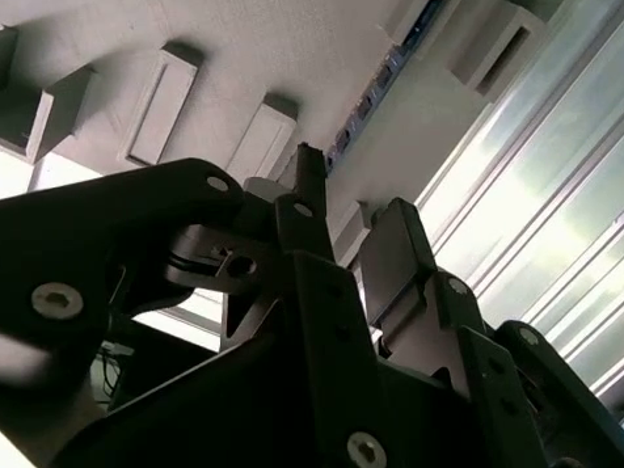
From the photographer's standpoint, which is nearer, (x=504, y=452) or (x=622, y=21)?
(x=504, y=452)

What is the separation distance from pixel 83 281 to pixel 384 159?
0.195 meters

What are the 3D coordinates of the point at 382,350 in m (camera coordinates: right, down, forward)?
(0.017, 0.029, 0.127)

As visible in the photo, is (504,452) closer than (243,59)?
Yes

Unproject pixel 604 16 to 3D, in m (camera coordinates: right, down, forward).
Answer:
(0.127, -0.094, 0.222)

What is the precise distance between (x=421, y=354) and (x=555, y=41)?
0.182 m

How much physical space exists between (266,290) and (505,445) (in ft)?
0.165

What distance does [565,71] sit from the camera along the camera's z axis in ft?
0.768

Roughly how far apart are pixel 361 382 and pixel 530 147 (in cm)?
21.4

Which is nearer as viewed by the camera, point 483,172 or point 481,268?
point 483,172

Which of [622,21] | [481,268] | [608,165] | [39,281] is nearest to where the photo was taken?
[39,281]

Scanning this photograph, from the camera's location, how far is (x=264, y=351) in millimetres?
80

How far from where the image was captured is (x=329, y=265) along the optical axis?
9.7 cm

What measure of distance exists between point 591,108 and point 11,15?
26.2cm

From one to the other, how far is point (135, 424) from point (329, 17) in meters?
0.194

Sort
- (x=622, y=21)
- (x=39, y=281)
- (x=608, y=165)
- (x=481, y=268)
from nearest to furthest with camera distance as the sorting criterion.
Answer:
(x=39, y=281) → (x=622, y=21) → (x=608, y=165) → (x=481, y=268)

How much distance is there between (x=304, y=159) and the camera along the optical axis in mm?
142

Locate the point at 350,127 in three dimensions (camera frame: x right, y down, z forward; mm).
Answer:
(18, -48, 237)

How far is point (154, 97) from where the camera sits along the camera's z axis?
22.4cm

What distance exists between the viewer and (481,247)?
0.927ft

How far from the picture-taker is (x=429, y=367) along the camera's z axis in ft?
0.342

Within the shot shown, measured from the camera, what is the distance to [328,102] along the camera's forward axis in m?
0.235

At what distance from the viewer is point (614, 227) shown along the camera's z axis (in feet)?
0.905
